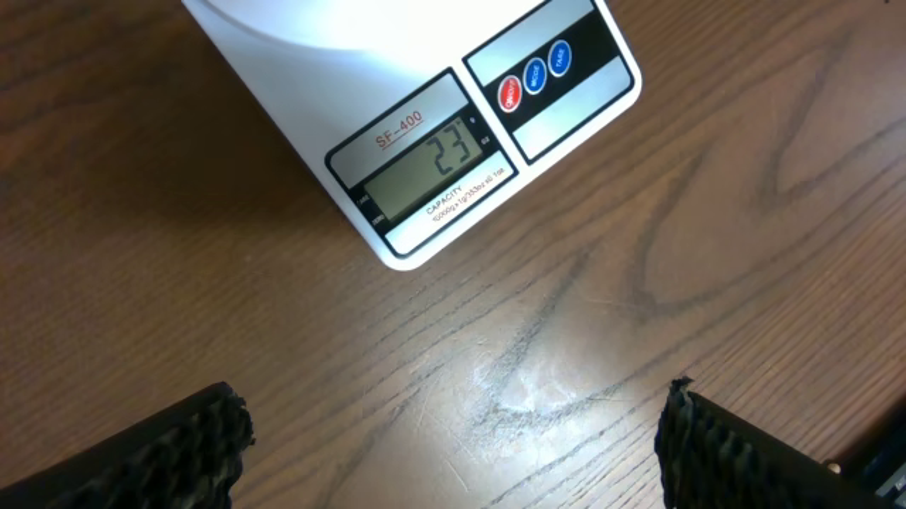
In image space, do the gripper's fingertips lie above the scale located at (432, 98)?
No.
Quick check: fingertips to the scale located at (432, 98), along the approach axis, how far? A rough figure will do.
Still 13 centimeters.
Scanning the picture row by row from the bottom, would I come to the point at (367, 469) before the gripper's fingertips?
Yes.
